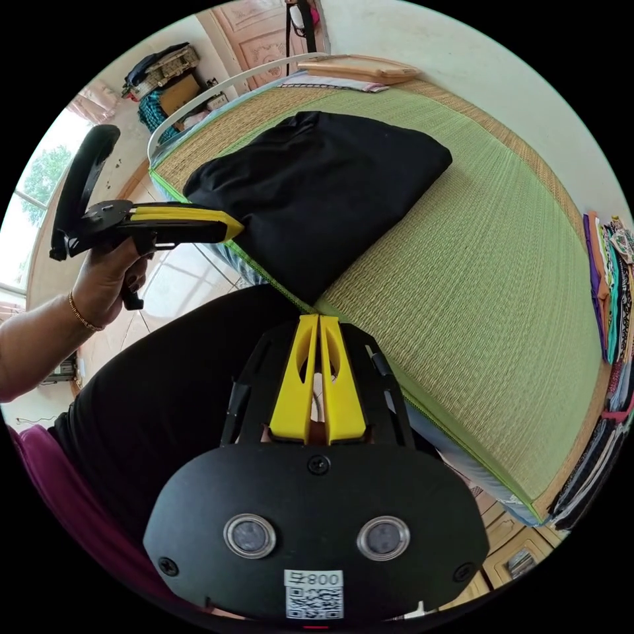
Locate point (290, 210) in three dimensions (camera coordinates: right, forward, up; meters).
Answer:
(-0.042, 0.234, 0.158)

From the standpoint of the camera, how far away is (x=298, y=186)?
0.800ft

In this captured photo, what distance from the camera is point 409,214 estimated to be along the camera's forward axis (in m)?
0.244

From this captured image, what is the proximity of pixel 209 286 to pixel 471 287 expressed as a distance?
1218mm

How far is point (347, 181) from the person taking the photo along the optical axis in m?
0.244

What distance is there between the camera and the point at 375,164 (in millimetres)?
244

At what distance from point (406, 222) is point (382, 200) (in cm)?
5.0

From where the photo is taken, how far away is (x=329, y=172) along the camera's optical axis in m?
0.248

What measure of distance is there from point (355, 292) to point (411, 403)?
0.529ft

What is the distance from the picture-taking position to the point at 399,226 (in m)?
0.241

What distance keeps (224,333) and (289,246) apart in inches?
5.30

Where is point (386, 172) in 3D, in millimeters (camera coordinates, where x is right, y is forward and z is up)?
(111, 241, 252)

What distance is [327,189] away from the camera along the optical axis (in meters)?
0.242

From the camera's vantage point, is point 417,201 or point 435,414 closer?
point 435,414

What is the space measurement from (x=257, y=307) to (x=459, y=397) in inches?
11.62

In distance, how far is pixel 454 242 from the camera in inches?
9.19

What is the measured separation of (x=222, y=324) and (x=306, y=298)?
0.105 meters

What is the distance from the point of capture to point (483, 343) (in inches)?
8.14

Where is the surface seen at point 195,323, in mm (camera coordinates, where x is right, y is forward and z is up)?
(-153, 196, -3)
